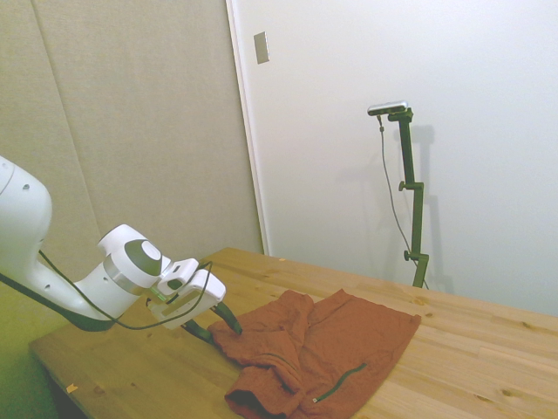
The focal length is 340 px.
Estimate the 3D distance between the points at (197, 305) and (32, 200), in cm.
38.8
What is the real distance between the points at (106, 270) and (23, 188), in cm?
20.8
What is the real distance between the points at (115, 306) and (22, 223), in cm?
22.6
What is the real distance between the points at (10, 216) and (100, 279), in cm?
20.2
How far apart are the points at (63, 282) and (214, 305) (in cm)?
28.7
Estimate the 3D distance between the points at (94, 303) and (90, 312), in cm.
1.8
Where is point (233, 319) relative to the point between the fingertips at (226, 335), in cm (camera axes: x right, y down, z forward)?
2.0, -4.6, -3.0
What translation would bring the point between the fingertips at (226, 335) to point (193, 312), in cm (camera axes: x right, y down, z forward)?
-6.6, -6.5, -4.3
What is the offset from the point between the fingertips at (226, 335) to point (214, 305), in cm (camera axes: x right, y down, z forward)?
-1.7, -8.6, -6.0
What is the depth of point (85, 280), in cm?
61.6
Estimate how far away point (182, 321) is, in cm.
78.3
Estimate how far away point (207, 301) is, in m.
0.724
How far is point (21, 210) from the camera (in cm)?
44.6
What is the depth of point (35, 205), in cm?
46.0
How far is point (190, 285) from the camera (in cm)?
69.9
